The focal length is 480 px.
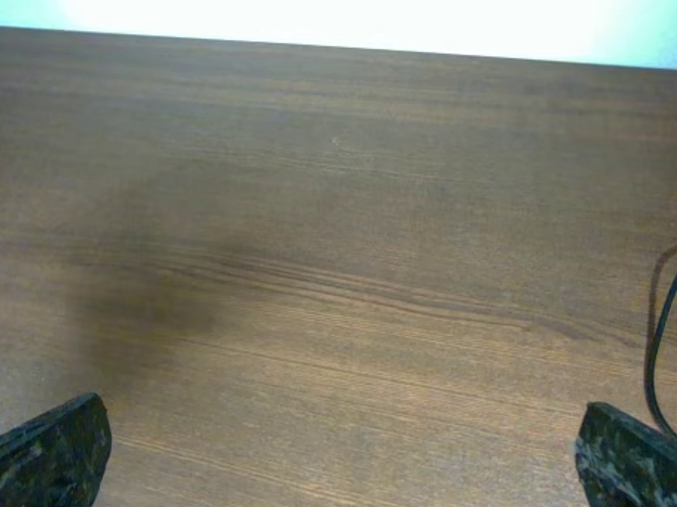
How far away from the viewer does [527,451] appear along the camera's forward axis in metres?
0.402

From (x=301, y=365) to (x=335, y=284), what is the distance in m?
0.091

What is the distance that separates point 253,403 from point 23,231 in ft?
1.189

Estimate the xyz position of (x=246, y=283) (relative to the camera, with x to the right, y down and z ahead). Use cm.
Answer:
(-9.7, 3.1, 51.1)

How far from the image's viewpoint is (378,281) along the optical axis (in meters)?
0.499

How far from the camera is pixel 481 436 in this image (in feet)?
1.347

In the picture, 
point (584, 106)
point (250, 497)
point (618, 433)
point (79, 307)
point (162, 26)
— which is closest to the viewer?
point (618, 433)

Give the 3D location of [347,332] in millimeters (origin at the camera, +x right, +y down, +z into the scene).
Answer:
(9, 77, 472)

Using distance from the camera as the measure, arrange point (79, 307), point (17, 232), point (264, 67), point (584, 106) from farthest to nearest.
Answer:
point (264, 67)
point (584, 106)
point (17, 232)
point (79, 307)

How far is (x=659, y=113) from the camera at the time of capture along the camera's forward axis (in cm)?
60.1

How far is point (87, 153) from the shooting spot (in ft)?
2.092

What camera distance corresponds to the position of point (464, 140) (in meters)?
0.600

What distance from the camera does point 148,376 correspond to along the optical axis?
1.517ft

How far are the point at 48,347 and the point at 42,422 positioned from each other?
1.573 ft

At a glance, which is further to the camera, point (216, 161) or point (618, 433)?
point (216, 161)

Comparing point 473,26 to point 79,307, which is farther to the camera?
point 473,26

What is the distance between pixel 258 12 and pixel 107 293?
460mm

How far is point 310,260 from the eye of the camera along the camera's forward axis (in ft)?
1.704

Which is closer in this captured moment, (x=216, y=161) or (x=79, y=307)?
(x=79, y=307)

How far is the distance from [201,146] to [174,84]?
0.474 ft

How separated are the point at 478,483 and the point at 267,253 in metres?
0.302

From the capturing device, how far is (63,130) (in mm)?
667

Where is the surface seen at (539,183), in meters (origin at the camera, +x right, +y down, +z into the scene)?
(0.233, -0.081, 0.554)
